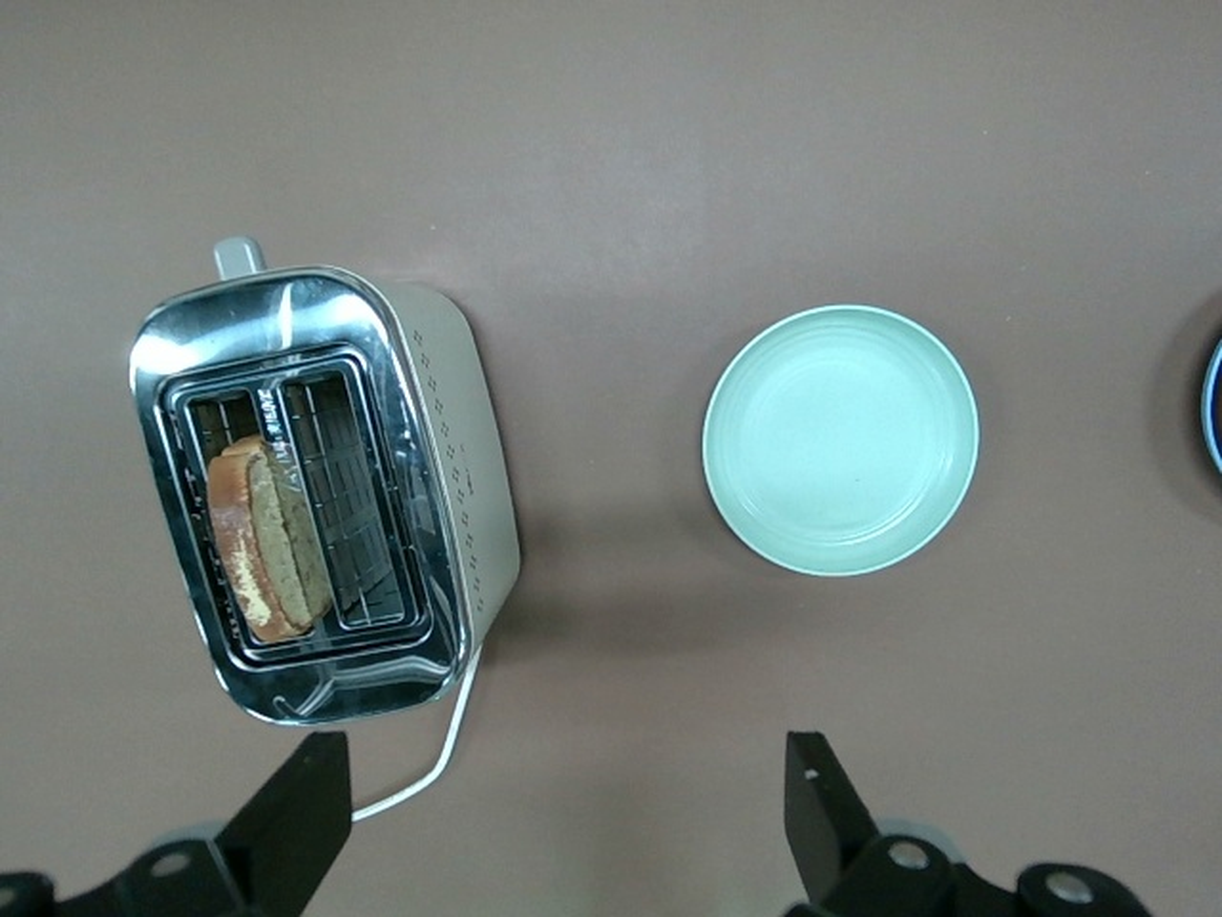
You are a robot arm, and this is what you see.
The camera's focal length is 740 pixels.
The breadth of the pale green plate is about 19.8 centimetres.
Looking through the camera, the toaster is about 38.0 centimetres away.
